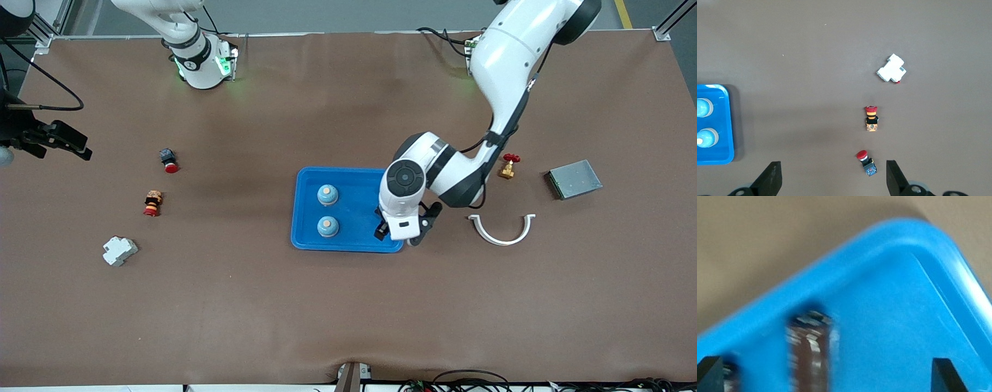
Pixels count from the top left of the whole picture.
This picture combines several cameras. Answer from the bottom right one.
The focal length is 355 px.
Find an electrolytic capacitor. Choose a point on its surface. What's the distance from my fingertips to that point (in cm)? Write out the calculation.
Where the fingertips would meet: pixel (827, 377), depth ≈ 16.4 cm
Electrolytic capacitor: pixel (811, 362), depth ≈ 22.4 cm
Forward = object depth − fingertip depth = 22.4 − 16.4 = 6.0 cm
Right of the fingertips ≈ -1.4 cm
Down from the fingertips ≈ 1.3 cm
Total distance = √(forward² + right² + down²) = √(6.0² + (-1.4)² + 1.3²) = 6.3 cm
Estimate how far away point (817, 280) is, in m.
0.210
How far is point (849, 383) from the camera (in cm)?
25.3
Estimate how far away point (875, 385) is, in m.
0.251
